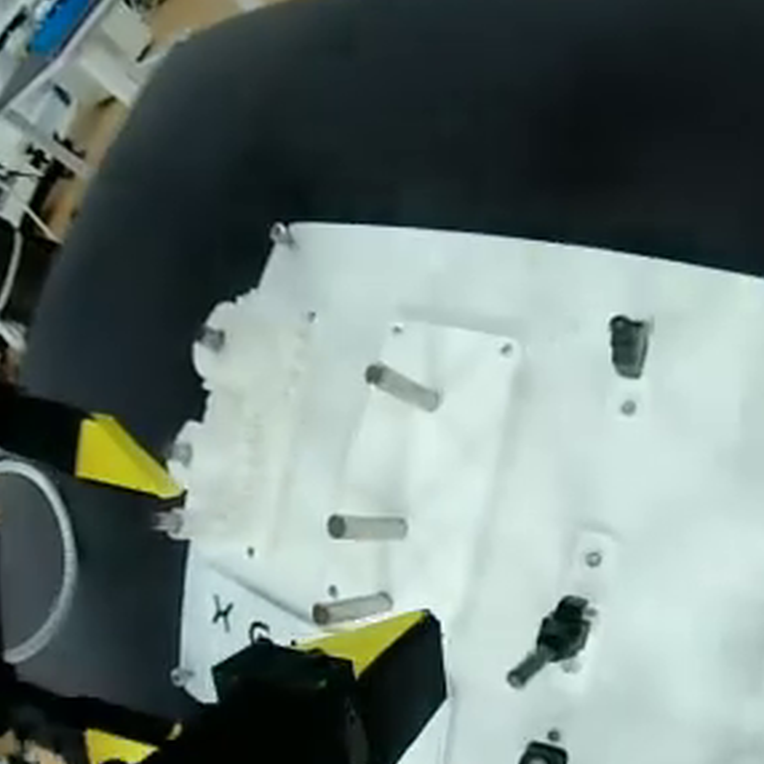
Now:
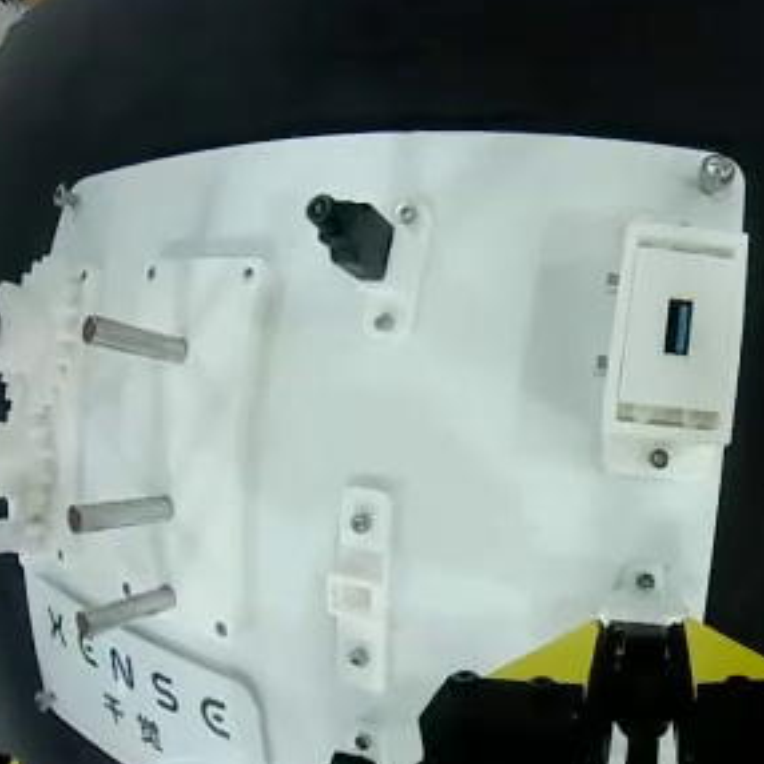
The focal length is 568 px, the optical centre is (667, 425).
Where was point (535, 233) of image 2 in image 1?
[746, 356]
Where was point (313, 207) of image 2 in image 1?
[614, 323]
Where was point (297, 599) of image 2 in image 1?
[518, 614]
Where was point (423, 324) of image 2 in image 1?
[656, 412]
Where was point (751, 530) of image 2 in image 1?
out of view
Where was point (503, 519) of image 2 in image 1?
[709, 565]
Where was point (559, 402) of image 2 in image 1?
[759, 483]
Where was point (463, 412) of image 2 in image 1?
[686, 484]
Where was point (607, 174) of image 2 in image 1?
out of view
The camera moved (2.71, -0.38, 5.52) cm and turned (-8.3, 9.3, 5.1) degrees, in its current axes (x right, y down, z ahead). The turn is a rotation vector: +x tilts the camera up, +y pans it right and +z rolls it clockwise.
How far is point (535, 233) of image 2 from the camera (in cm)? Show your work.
Match in image 1: (746, 356)
Lens distortion: too large to triangulate
Estimated depth ≈ 13.9 cm
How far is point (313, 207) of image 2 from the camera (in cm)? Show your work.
Match in image 1: (614, 323)
Lens distortion: too large to triangulate
Estimated depth ≈ 9.3 cm
